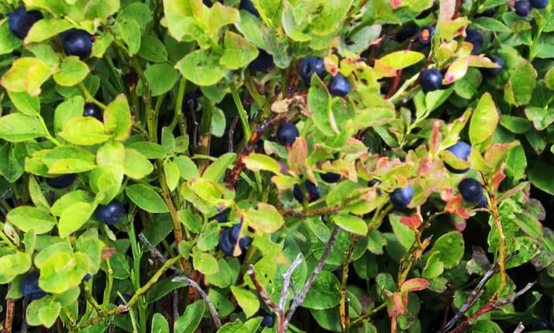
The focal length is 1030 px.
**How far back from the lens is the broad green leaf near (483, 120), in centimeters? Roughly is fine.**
It's 30cm away.

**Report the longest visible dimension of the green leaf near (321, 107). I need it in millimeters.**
Looks like 17mm.

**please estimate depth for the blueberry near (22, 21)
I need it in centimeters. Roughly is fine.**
Around 29cm.

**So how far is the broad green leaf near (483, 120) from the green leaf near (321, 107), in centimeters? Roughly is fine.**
The distance is about 5cm.

